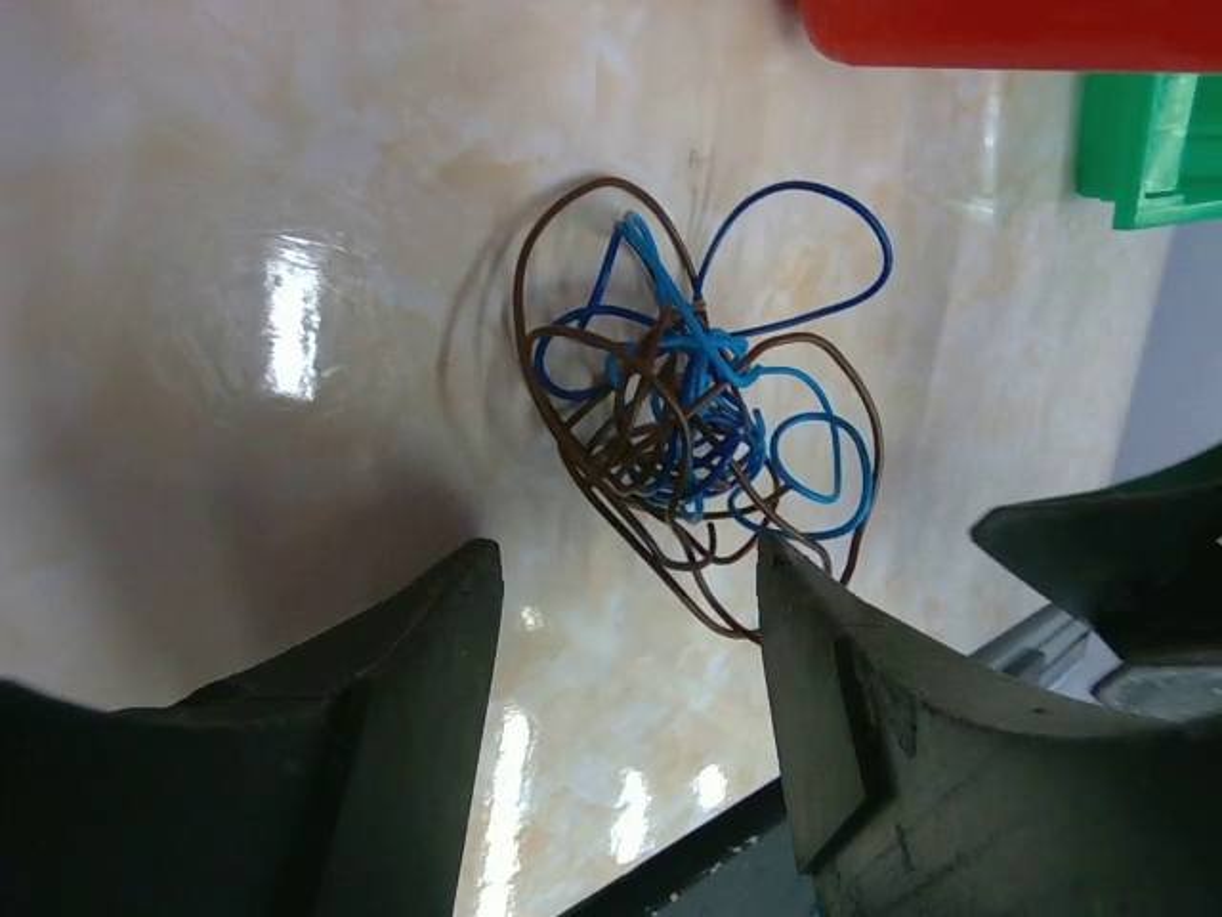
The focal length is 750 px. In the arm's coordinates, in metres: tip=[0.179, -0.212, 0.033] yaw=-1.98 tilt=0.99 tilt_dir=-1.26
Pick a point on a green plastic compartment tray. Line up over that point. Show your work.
Green plastic compartment tray: at (1152, 125)
Spot straight below the gripper: (548, 528)
Offset right in the image ≈ 0.329 m
Offset up in the image ≈ 0.109 m
Image right, in the arm's axes = (cos(yaw), sin(yaw)) = (cos(-1.98), sin(-1.98)) = (-0.398, -0.917)
Image up, in the arm's axes = (-sin(yaw), cos(yaw)) = (0.917, -0.398)
Move = offset right × image right + offset up × image up = 0.329 × (-0.398, -0.917) + 0.109 × (0.917, -0.398) = (-0.031, -0.345) m
Target = tip + move = (0.179, -0.212) + (-0.031, -0.345) = (0.148, -0.557) m
Distance to move = √((-0.031)² + (-0.345)²) = 0.346 m
Lined up before moving (within 0.02 m)? 0.346 ≥ 0.02, so no
